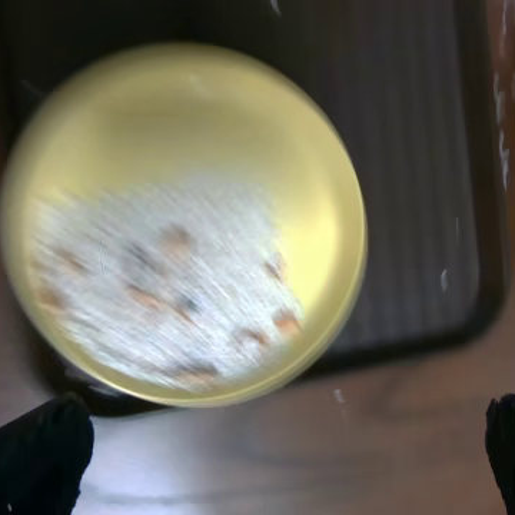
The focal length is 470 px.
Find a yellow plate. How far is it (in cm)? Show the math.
Position in the image: (175, 109)
Edges: (2, 225), (365, 225)
Span in pixels = 365 - 2 = 363 px
Actual span ~ 19.0 cm
Depth = focal length * actual span / span in pixels = 470 * 19.0 / 363 = 24.6 cm
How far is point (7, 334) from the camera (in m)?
0.237
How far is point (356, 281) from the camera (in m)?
0.274
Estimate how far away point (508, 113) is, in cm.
33.6
